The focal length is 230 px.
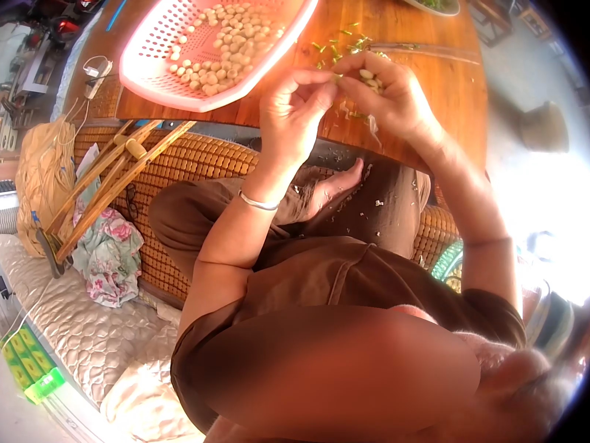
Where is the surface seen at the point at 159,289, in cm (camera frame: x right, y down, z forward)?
(-43.8, 22.2, 62.3)

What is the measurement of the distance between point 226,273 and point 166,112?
0.281 m

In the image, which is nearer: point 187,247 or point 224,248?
point 224,248

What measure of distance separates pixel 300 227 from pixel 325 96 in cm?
35.9

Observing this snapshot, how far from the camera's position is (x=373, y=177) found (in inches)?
19.64

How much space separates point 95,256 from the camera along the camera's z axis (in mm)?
539

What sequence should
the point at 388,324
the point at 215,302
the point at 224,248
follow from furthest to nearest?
1. the point at 224,248
2. the point at 215,302
3. the point at 388,324

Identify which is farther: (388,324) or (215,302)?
(215,302)

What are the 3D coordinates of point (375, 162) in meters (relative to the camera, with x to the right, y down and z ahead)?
(0.195, -0.140, 0.509)

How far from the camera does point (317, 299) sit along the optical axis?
257 millimetres

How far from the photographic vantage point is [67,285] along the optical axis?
0.503 meters

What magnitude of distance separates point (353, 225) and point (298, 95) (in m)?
0.302

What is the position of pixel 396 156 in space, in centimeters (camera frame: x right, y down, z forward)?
(14.4, -9.0, 28.6)

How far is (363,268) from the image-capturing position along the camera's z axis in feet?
0.983

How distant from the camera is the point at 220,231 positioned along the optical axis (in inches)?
12.83

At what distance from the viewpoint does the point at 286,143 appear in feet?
0.763

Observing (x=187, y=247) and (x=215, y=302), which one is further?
(x=187, y=247)

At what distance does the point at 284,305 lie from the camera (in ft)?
0.817

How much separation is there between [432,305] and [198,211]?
0.406 meters

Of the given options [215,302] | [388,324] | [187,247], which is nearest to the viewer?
[388,324]

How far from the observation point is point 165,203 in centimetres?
37.9

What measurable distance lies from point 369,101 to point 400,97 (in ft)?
0.108

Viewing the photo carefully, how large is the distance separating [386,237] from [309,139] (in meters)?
0.292
